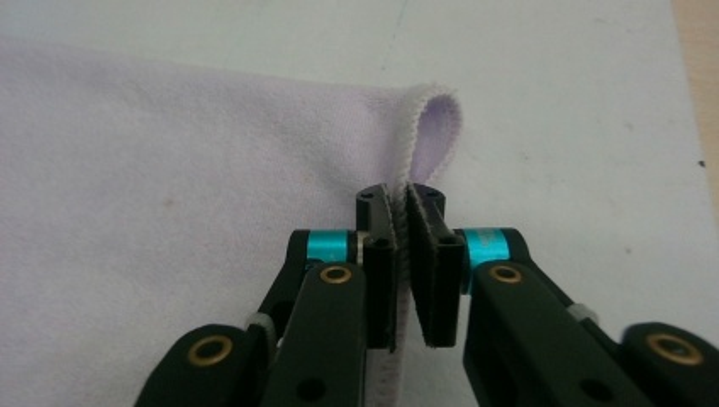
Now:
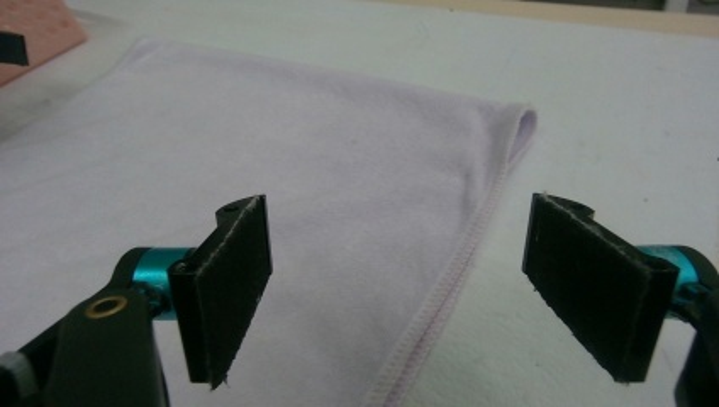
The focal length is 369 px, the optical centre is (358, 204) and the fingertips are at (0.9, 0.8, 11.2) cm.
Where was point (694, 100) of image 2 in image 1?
[650, 69]
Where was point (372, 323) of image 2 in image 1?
out of view
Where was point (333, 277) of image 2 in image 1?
out of view
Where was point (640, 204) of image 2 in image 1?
[621, 258]
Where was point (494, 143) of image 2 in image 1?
[392, 160]
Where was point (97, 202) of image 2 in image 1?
out of view
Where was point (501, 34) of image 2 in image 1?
out of view
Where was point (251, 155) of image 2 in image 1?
out of view
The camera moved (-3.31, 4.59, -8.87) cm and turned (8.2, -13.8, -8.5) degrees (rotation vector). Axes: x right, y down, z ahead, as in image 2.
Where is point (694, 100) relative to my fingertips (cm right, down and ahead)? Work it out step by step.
In image 1: (650, 69)
Lens distortion: small
Corrected for the turn = (650, 69) rotated by (-8.2, 13.8, 8.5) degrees = (834, 159)
Parallax in x = 834 - 694 = 140 px
Pixels from centre = 834 - 358 = 476 px
Depth = (focal length × move right - pixels from centre × move ahead) / parallax = (369 × (-3.31) - 476 × (-8.87)) / 140 = (-1221.39 - (-4222.12)) / 140 = 3000.73 / 140 = 21.4 cm
Right of the camera ≈ 19.7 cm
Down from the camera ≈ -6.1 cm
From the fingertips = (right, down, depth) - fingertips = (19.7, -6.1, 21.4) - (0.9, 0.8, 11.2) = (18.8, -6.9, 10.2) cm
If I closed now, would that point be between the fingertips? no
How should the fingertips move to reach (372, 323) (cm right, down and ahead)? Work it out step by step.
In image 1: out of view, so can't triangulate
Depth by eye ≈ 15.8 cm
Right of the camera = (x - centre x) × depth / focal length = (372 - 358) × 15.8 / 369 = 0.6 cm
Down from the camera = (y - centre y) × depth / focal length = (323 - 204) × 15.8 / 369 = 5.1 cm
From the fingertips = (right, down, depth) - fingertips = (0.6, 5.1, 15.8) - (0.9, 0.8, 11.2) = (-0.3, 4.3, 4.6) cm
If I closed now, would that point be between the fingertips? no
